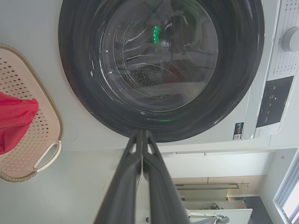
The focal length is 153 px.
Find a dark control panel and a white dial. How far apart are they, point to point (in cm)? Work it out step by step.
Dark control panel: pixel (273, 100), depth: about 38.8 cm
White dial: pixel (295, 39), depth: about 30.8 cm
Gap in the image plane: about 13.0 cm
Depth gap = 38.8 - 30.8 = 8.0 cm
Distance = sqrt(gap in the image plane^2 + depth gap^2) = sqrt(13.0^2 + 8.0^2) = 15.3 cm
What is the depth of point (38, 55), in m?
0.39
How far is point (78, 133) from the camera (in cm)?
52.9
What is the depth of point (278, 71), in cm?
35.0
